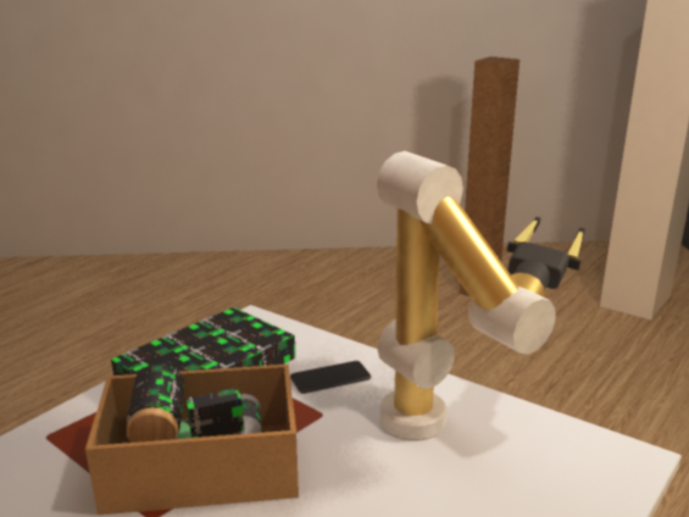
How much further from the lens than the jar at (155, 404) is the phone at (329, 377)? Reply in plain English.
About 13.5 inches.

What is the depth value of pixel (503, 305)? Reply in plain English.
44.7 inches from the camera.

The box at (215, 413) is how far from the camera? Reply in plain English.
Roughly 44.9 inches.

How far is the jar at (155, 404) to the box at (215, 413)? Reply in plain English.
The distance is about 3.5 inches.

